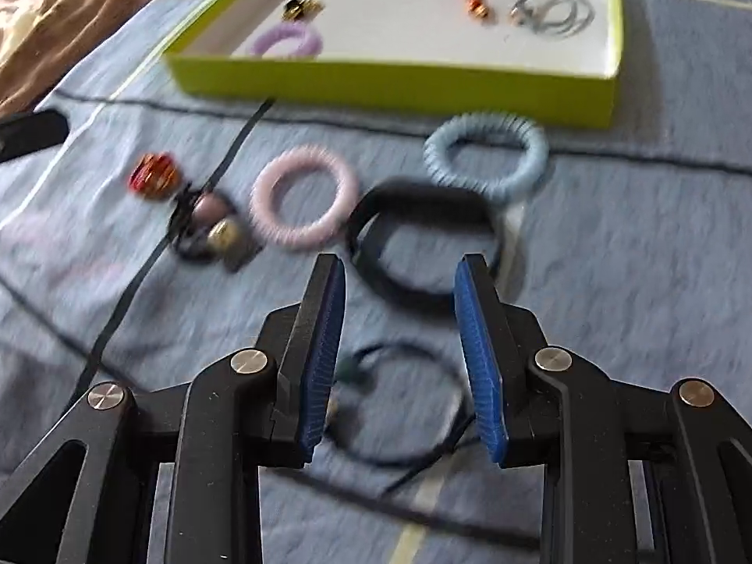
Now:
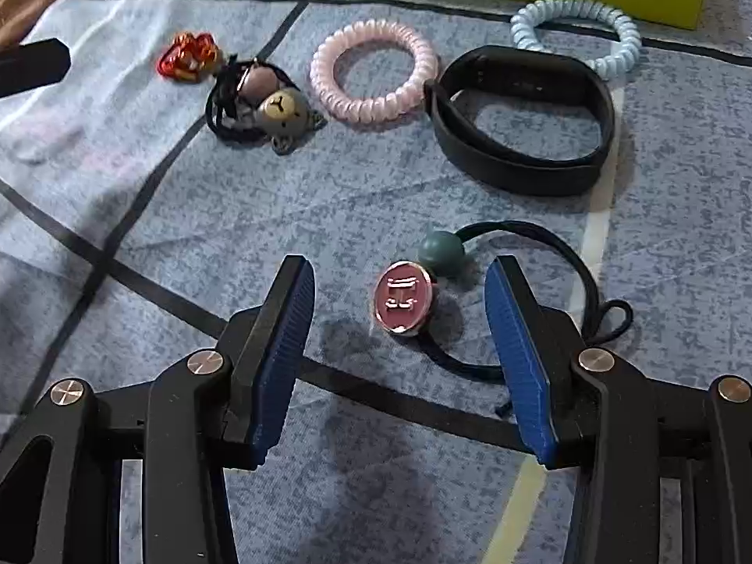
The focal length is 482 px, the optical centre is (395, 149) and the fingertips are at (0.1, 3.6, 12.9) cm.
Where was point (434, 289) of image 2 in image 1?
[339, 395]
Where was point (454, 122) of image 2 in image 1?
[359, 255]
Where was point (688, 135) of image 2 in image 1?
[581, 249]
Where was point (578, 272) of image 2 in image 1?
[458, 383]
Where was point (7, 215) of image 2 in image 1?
[12, 312]
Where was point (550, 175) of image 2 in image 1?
[441, 297]
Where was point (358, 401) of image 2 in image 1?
[283, 475]
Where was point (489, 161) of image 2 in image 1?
[390, 286]
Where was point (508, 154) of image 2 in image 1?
[405, 282]
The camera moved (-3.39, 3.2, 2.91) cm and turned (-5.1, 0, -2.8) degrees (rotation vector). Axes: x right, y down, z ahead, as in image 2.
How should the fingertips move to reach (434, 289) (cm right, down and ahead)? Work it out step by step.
In image 1: (339, 395)
Lens distortion: too large to triangulate
Depth ≈ 12.1 cm
Right of the camera = (x − centre x) × depth ÷ focal length = (434 − 395) × 12.1 ÷ 482 = 1.0 cm
Down from the camera = (y − centre y) × depth ÷ focal length = (289 − 149) × 12.1 ÷ 482 = 3.5 cm
Offset = (right, down, depth) − fingertips = (1.0, 3.5, 12.1) − (0.1, 3.6, 12.9) = (0.9, -0.1, -0.8) cm
Between the fingers? yes
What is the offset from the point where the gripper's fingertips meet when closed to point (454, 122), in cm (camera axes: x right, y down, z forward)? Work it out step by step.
In image 1: (359, 255)
Lens distortion: small
Corrected for the turn = (359, 255) rotated by (5.1, 0, 2.8) degrees = (356, 209)
Disparity in x = 356 − 454 = -98 px
Pixels from centre = 356 − 395 = -39 px
Depth = (focal length × move right − pixels from centre × move ahead) ÷ disparity = (482 × (-3.39) − (-39) × 2.91) ÷ (-98) = (-1633.98 − (-113.49)) ÷ (-98) = -1520.49 ÷ (-98) = 15.5 cm
Right of the camera = (x − centre x) × depth ÷ focal length = (454 − 395) × 15.5 ÷ 482 = 1.9 cm
Down from the camera = (y − centre y) × depth ÷ focal length = (122 − 149) × 15.5 ÷ 482 = -0.9 cm
Offset = (right, down, depth) − fingertips = (1.9, -0.9, 15.5) − (0.1, 3.6, 12.9) = (1.8, -4.5, 2.6) cm
Between the fingers? no
